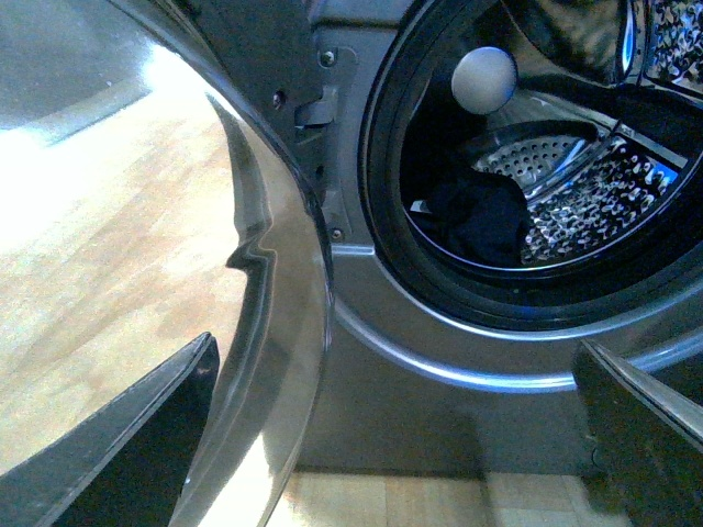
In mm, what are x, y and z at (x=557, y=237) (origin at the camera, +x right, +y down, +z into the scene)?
(348, -55, 736)

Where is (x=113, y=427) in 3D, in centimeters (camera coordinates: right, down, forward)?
(-3.7, 2.5, 6.8)

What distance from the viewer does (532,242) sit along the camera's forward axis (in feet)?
2.492

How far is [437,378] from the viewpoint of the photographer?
1.571ft

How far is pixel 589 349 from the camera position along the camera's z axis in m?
0.094

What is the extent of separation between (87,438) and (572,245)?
30.14 inches

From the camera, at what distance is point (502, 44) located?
27.57 inches

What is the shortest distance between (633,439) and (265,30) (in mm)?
232

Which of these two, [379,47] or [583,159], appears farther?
[583,159]

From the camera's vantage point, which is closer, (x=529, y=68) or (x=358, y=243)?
(x=358, y=243)

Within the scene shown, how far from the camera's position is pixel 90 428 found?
0.068m

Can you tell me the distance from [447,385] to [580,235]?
1.277ft

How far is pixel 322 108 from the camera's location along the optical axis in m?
0.308

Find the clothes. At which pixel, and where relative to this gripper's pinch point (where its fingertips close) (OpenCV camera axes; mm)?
(479, 219), offset (156, -85, 466)

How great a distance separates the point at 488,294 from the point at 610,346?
0.142 meters

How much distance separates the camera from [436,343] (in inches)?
18.36

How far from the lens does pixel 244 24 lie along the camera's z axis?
0.684 ft

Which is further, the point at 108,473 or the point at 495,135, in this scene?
the point at 495,135
